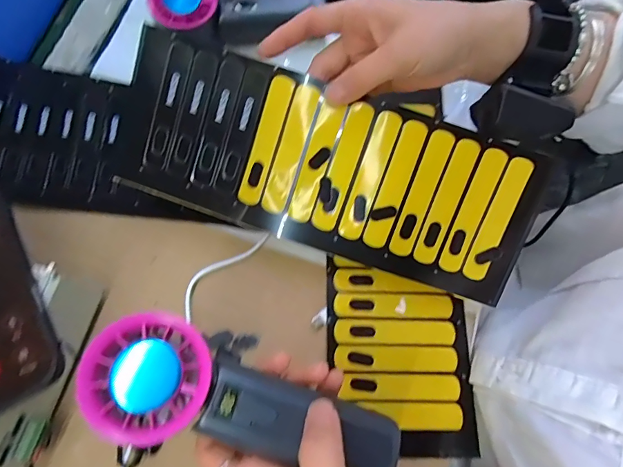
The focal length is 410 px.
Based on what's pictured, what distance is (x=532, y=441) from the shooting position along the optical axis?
222mm

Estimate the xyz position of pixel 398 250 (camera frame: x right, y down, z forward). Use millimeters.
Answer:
(64, 12, 302)

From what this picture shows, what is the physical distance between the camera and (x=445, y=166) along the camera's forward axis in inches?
11.31

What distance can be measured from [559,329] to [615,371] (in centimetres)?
3.8

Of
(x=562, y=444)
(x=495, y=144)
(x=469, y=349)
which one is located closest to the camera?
(x=562, y=444)

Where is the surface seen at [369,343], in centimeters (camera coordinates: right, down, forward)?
(4.4, 8.3, 30.8)

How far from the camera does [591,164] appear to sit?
0.356 m

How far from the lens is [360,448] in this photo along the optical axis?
20.6 centimetres

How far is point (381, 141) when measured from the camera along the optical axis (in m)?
0.287

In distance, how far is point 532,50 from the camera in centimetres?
26.6

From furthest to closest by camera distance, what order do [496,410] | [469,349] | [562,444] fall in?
[469,349], [496,410], [562,444]

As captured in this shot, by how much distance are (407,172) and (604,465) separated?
19.3 centimetres

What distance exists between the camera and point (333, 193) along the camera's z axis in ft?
0.971

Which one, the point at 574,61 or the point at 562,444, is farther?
the point at 574,61

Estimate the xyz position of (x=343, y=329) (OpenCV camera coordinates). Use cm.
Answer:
(2.4, 7.2, 30.9)

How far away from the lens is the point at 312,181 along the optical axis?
29.4 cm

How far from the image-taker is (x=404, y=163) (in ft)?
0.948

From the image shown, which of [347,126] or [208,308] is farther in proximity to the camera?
[208,308]

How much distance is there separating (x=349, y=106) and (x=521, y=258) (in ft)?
0.835

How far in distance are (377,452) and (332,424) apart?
1.44 inches

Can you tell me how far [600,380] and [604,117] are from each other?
19.0cm

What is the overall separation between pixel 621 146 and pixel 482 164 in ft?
0.422
